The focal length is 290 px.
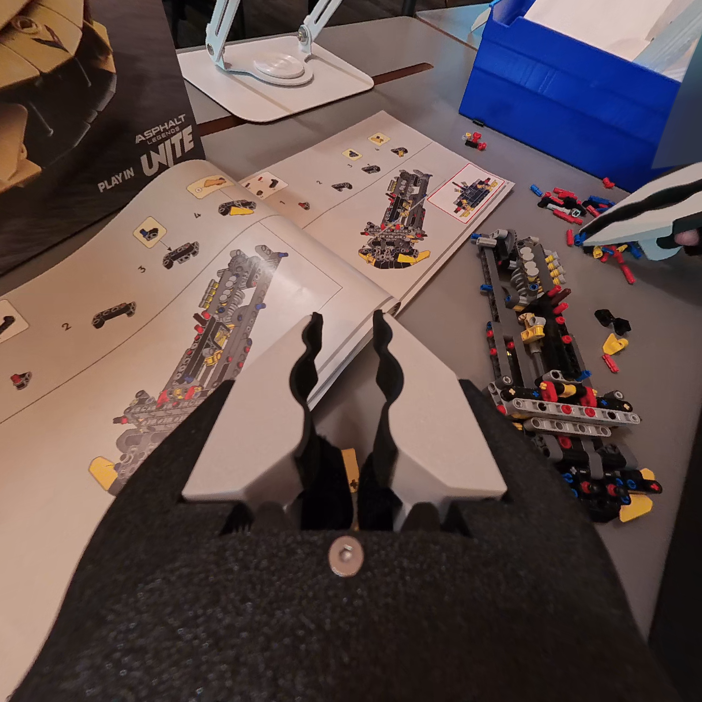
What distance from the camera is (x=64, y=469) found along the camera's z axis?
0.492 ft

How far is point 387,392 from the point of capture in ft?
0.357

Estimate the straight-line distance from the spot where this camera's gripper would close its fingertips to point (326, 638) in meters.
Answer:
0.124

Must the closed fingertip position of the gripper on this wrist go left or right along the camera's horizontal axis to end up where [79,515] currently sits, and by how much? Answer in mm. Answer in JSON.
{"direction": "left", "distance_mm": 132}

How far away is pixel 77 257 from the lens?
204 mm

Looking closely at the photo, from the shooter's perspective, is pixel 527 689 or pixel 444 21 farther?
pixel 444 21

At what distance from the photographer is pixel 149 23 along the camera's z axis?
193mm

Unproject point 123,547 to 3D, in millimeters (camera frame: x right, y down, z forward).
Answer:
(-42, 36, 54)

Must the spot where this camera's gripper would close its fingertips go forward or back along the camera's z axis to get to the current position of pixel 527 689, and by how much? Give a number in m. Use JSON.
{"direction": "back", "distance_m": 0.115}

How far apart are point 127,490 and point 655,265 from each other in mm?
473

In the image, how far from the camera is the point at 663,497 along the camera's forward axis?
0.643 feet

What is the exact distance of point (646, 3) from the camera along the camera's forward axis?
0.377m

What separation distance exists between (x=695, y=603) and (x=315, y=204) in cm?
36.3

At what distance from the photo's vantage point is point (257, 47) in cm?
40.2

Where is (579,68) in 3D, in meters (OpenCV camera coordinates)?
(0.253, -0.312, 0.326)

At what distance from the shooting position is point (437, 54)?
51.1cm

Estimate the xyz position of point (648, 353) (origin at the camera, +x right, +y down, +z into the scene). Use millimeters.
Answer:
(259, 2, 257)

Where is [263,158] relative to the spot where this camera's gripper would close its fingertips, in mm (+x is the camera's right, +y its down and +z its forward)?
(-89, -181, 146)

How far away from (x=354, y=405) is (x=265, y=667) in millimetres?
155

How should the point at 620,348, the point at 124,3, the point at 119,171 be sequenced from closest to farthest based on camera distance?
the point at 124,3 < the point at 119,171 < the point at 620,348

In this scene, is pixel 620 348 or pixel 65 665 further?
pixel 620 348

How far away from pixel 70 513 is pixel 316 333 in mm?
149

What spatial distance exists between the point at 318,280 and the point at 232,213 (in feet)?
0.263

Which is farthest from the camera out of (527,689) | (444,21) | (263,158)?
(444,21)

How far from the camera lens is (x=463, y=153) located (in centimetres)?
36.8
